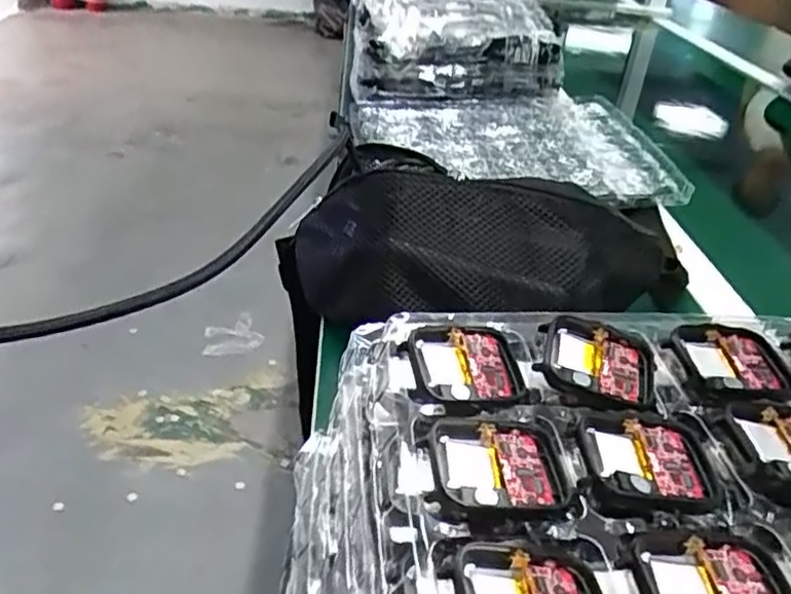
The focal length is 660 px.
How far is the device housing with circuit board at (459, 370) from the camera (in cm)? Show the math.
Edges: (411, 363), (518, 367)
Real size ≈ 4.2 cm
Apparent size = sqrt((518 - 411)^2 + (367 - 363)^2) = 107 px
Depth = focal length * real size / apparent size = 660 * 4.2 / 107 = 25.9 cm
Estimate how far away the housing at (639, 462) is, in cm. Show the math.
Edges: (585, 461), (712, 469)
Real size ≈ 4.3 cm
Apparent size = sqrt((712 - 585)^2 + (469 - 461)^2) = 127 px
Depth = focal length * real size / apparent size = 660 * 4.3 / 127 = 22.3 cm
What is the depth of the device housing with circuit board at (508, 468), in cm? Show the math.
Edges: (434, 462), (565, 474)
Real size ≈ 4.3 cm
Apparent size = sqrt((565 - 434)^2 + (474 - 462)^2) = 132 px
Depth = focal length * real size / apparent size = 660 * 4.3 / 132 = 21.5 cm
